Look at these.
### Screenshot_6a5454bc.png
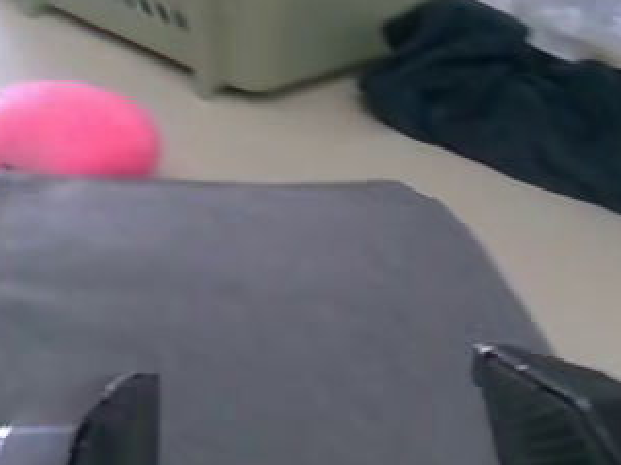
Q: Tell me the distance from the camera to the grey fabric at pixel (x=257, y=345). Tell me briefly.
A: Approximately 25.2cm.
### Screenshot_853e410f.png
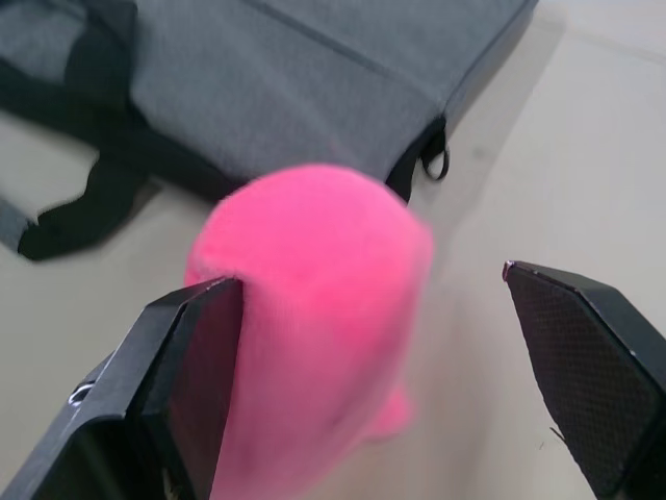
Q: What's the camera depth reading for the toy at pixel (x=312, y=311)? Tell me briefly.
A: It's about 9.1cm away.
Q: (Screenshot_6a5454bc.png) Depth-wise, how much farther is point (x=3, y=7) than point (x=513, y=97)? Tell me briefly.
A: Roughly 14.8cm.
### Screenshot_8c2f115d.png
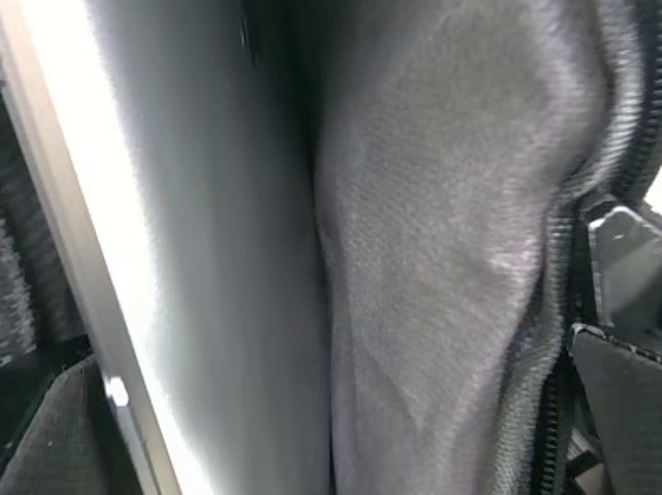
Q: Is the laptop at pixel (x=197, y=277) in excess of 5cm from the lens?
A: yes
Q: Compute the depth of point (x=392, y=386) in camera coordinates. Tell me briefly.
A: I'd estimate 12.7cm.
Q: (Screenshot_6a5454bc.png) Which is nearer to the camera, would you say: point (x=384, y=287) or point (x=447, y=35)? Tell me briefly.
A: Should be point (x=384, y=287).
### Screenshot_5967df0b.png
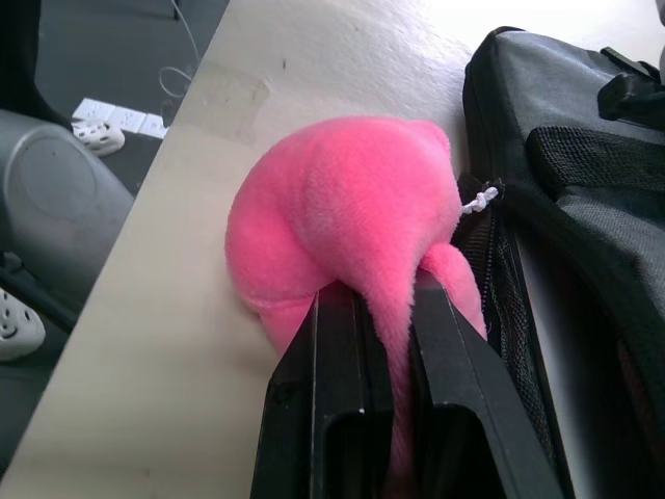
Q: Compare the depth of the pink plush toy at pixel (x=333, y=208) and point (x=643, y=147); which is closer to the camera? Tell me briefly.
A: The pink plush toy at pixel (x=333, y=208), I think.
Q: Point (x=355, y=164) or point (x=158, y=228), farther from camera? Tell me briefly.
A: Point (x=158, y=228), I'd say.
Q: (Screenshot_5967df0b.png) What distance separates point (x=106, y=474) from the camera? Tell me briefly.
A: Somewhere near 9.5cm.
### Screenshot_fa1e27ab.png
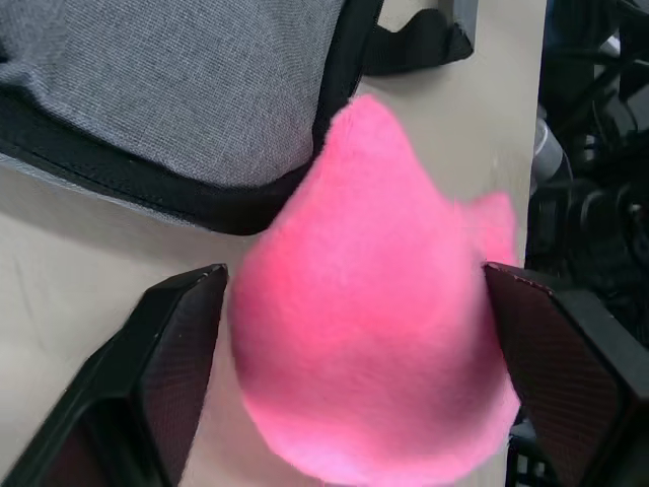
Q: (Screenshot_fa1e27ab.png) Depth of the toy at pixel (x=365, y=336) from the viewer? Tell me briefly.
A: The depth is 8.2cm.
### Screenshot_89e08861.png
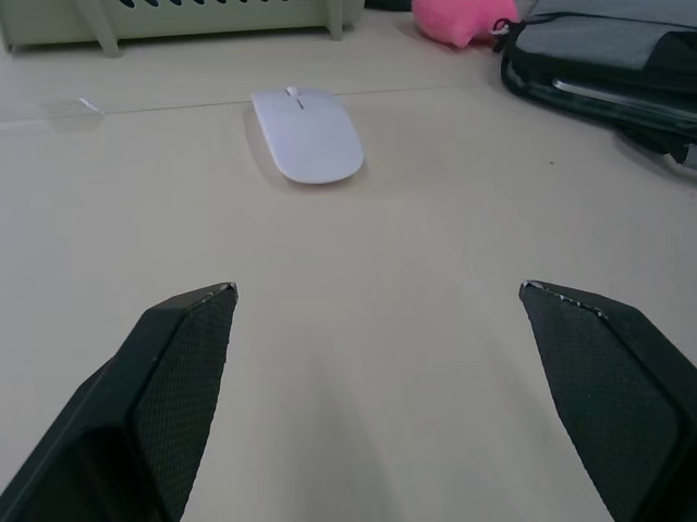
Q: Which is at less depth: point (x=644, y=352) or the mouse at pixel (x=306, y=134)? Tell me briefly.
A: The nearer one is point (x=644, y=352).
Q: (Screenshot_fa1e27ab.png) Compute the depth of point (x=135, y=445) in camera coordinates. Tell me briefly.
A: Looks like 6.2cm.
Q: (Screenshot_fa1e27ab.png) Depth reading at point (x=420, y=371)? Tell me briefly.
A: The depth is 8.3cm.
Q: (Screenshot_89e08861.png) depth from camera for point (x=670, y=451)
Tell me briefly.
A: Approximately 5.8cm.
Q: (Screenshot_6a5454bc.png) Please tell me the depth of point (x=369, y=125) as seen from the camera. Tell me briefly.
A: That's 50.8cm.
